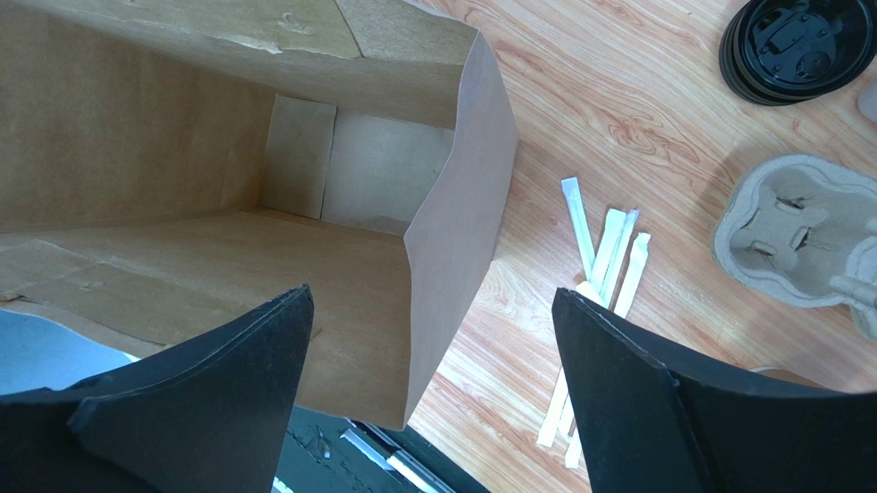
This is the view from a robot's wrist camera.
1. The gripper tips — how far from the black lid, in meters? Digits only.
0.377
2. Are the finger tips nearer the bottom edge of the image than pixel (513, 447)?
no
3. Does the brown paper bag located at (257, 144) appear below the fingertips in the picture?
no
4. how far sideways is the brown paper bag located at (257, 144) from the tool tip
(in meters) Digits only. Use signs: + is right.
-0.180
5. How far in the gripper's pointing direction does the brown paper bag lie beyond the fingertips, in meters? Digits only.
0.285
